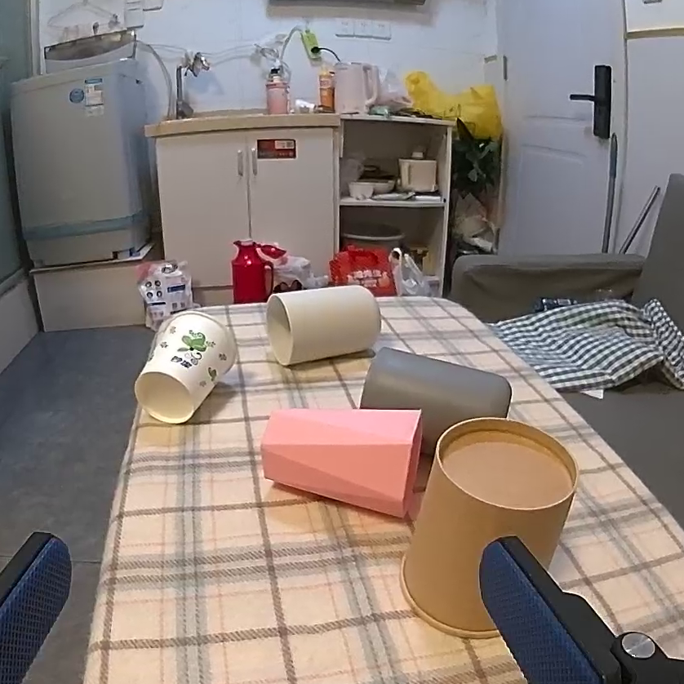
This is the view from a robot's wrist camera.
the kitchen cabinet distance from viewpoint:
186.8 centimetres
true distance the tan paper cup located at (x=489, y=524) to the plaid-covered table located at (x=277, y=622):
12.2 centimetres
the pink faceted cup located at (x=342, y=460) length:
9.9 centimetres
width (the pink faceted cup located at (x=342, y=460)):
5.8 centimetres
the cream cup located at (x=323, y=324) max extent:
11.8 centimetres
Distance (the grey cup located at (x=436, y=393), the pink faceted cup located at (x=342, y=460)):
8.8 centimetres
